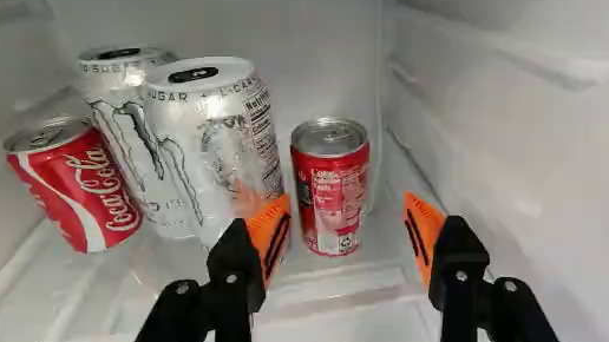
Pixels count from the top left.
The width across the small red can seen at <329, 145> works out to 0.051 m.
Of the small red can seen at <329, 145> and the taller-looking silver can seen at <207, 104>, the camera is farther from the small red can.
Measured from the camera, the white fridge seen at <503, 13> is 0.177 m away.
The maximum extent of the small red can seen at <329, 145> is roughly 0.110 m.
